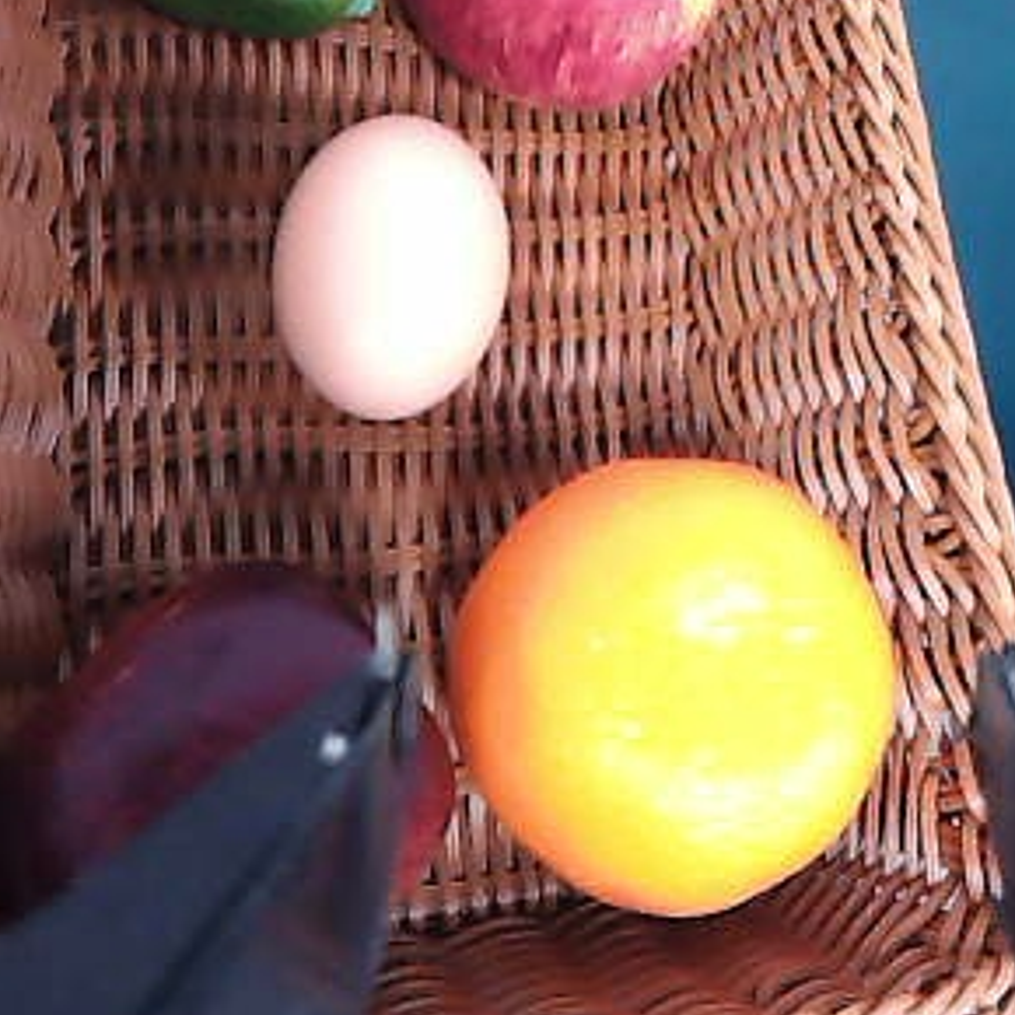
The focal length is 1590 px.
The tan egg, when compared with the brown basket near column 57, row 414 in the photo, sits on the right.
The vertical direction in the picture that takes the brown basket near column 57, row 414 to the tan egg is up.
